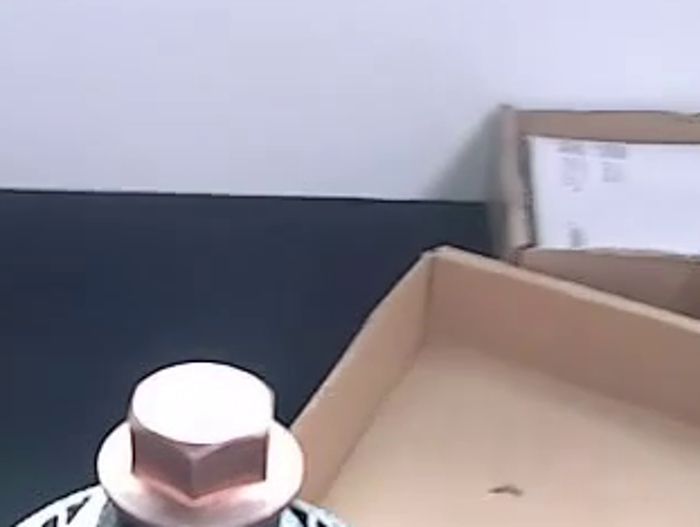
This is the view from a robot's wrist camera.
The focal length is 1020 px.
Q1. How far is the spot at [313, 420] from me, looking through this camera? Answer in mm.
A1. 335

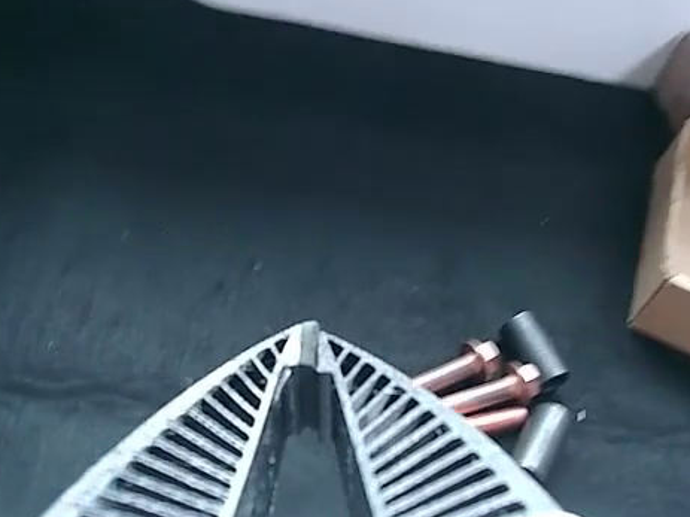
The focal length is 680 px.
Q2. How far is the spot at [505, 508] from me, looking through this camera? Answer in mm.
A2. 88

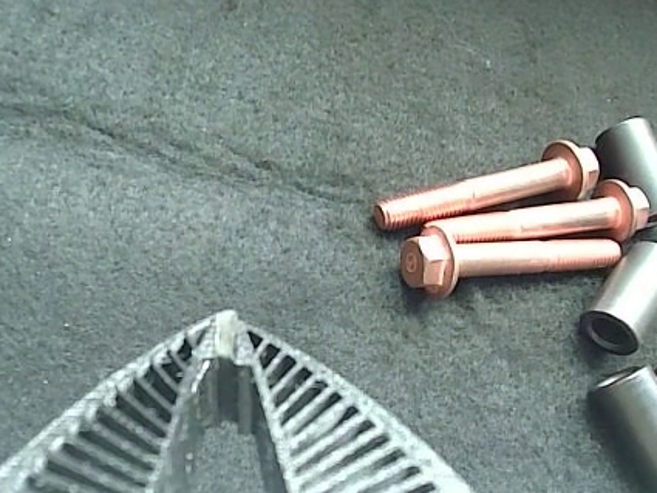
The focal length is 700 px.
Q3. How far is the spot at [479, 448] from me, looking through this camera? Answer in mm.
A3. 231

